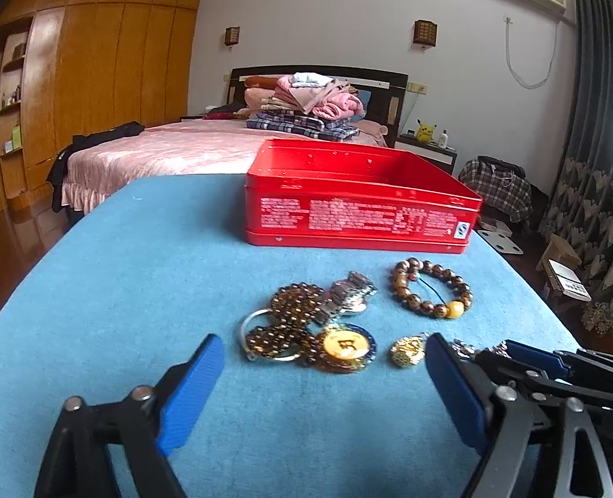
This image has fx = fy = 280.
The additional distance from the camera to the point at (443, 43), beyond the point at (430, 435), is 153.6 cm.
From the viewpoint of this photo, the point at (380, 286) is 21.8 cm away.
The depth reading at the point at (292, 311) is 17.0 cm.
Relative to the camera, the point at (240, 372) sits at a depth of 13.9 cm.
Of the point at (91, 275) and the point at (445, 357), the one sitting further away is the point at (91, 275).
